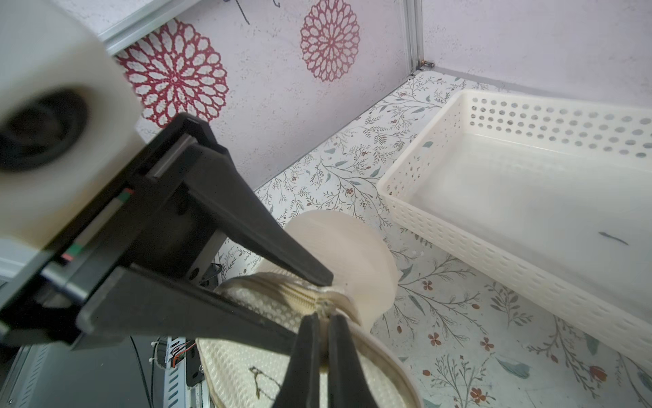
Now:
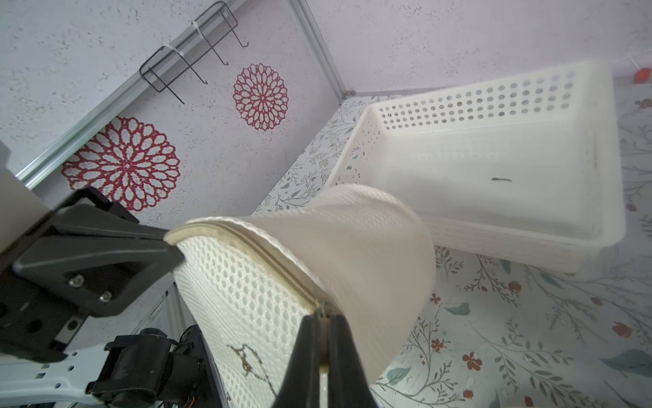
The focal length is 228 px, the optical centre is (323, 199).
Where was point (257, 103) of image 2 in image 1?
[324, 46]
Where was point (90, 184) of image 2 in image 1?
[135, 88]
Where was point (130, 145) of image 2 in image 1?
[182, 56]
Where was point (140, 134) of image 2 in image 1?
[195, 46]
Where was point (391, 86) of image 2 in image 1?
[484, 71]
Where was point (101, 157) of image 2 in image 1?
[150, 61]
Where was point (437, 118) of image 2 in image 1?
[545, 133]
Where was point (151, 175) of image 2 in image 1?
[196, 97]
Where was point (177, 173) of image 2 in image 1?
[223, 102]
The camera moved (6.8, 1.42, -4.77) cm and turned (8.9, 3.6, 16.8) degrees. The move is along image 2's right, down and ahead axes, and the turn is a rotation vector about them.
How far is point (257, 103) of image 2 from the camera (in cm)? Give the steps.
Match in image 1: (324, 46)
Lens distortion: small, but non-square pixels can throw off triangulation
Depth ≈ 67.4 cm
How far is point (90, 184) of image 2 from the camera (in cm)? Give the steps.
Match in image 1: (135, 88)
Lens distortion: small, but non-square pixels can throw off triangulation
Depth ≈ 50.2 cm
